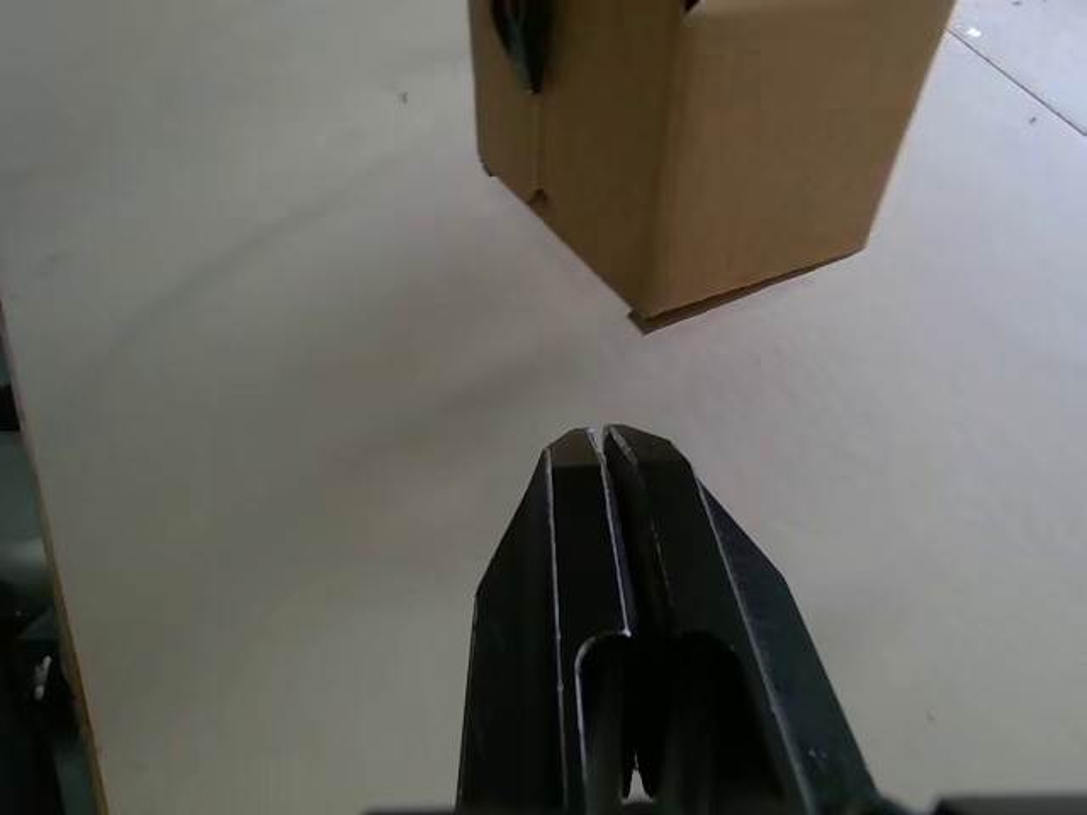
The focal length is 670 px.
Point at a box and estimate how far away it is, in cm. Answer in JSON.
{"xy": [714, 138], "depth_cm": 15.8}
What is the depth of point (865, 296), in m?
0.218
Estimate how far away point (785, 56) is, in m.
0.149
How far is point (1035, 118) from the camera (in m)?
0.255
